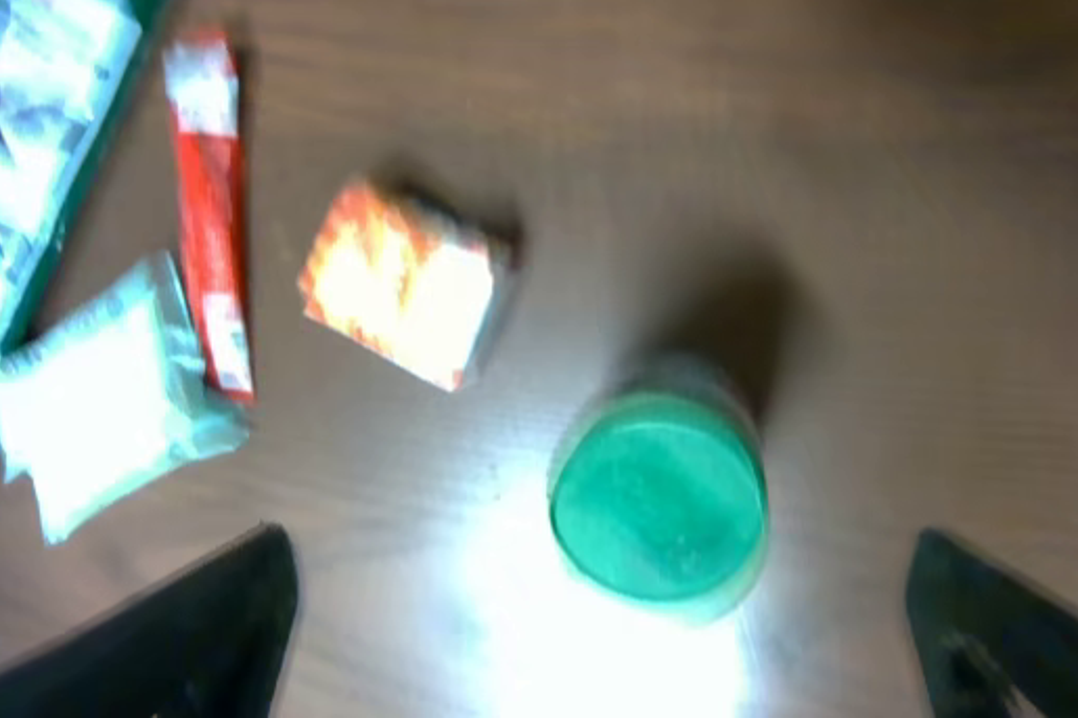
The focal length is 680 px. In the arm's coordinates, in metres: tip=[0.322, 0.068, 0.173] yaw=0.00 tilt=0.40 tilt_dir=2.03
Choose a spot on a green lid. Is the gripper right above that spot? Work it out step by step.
Green lid: at (658, 520)
Where the gripper would land: (659, 443)
Error right in the image ≈ 0.000 m
Error up in the image ≈ -0.022 m
Image right, in the arm's axes = (cos(yaw), sin(yaw)) = (cos(0.00), sin(0.00)) = (1.000, 0.000)
Image up, in the arm's axes = (-sin(yaw), cos(yaw)) = (0.000, 1.000)
Move = error right × image right + error up × image up = 0.000 × (1.000, 0.000) + (-0.022) × (0.000, 1.000) = (0.000, -0.022) m
New position = tip + move = (0.322, 0.068) + (0.000, -0.022) = (0.322, 0.046) m
Distance to move = √(0.000² + (-0.022)²) = 0.022 m
Lined up (within 0.02 m)? 0.022 ≥ 0.02, so no
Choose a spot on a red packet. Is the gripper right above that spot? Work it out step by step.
Red packet: at (197, 70)
Where the gripper would land: (659, 443)
Error right in the image ≈ -0.211 m
Error up in the image ≈ 0.136 m
Image right, in the arm's axes = (cos(yaw), sin(yaw)) = (cos(0.00), sin(0.00)) = (1.000, 0.000)
Image up, in the arm's axes = (-sin(yaw), cos(yaw)) = (0.000, 1.000)
Move = error right × image right + error up × image up = -0.211 × (1.000, 0.000) + 0.136 × (0.000, 1.000) = (-0.211, 0.136) m
New position = tip + move = (0.322, 0.068) + (-0.211, 0.136) = (0.111, 0.204) m
Distance to move = √((-0.211)² + 0.136²) = 0.251 m
Lined up (within 0.02 m)? 0.251 ≥ 0.02, so no
